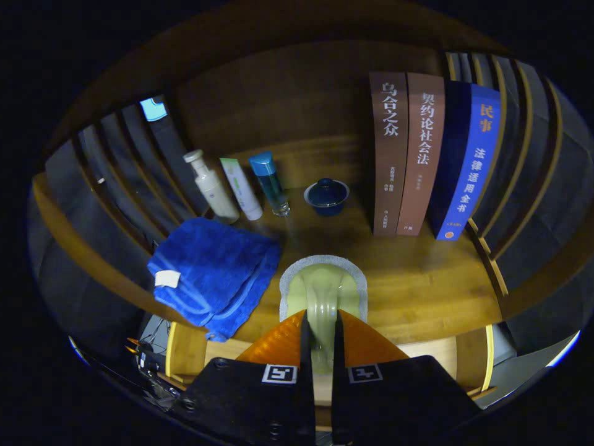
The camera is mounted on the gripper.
Is the spot at pixel <252, 152> farther from the camera than the countertop near <419, 279>? Answer yes or no.
Yes.
I'm trying to tell which is farther from the camera, the blue towel near <215, 273> or the spot at pixel <169, 150>.
The spot at pixel <169, 150>.
Depth of the spot at pixel <202, 113> from the viewer?
About 31.6 centimetres.
